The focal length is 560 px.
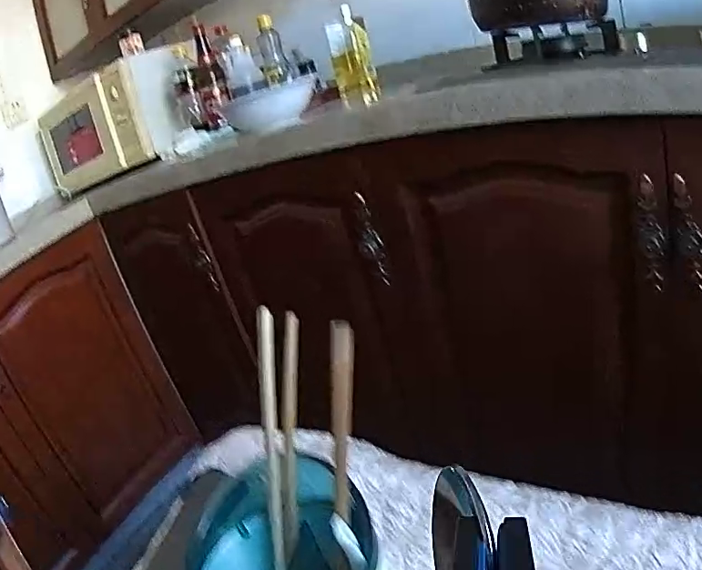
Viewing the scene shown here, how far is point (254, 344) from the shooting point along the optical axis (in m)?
1.131

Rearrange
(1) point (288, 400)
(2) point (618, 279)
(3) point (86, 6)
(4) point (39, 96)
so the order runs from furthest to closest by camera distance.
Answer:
(4) point (39, 96), (3) point (86, 6), (2) point (618, 279), (1) point (288, 400)

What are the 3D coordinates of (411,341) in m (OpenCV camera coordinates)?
(0.096, 0.091, 0.889)

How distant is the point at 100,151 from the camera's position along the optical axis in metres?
1.427

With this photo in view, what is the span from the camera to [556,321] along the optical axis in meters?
0.719

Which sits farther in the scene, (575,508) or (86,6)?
(86,6)

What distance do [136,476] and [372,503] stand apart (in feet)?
3.814

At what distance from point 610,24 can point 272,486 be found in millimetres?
817

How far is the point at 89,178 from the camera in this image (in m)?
1.493

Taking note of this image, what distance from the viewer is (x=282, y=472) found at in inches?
12.33

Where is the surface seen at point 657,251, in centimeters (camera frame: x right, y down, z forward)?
(35.5, -5.1, 59.0)

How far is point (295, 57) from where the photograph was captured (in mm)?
1254

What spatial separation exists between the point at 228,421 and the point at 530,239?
957 mm

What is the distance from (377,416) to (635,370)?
1.640ft

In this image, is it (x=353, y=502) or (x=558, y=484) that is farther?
(x=558, y=484)

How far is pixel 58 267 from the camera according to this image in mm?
1175

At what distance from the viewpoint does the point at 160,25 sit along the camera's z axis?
1.536 m

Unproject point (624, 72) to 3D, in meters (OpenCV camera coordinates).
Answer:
(0.271, -0.239, 0.516)

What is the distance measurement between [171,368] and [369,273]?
75.7cm

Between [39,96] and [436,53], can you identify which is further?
[39,96]

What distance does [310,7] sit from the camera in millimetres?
1333

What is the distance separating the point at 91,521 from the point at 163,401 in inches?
14.55

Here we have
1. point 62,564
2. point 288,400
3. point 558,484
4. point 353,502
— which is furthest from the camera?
point 62,564
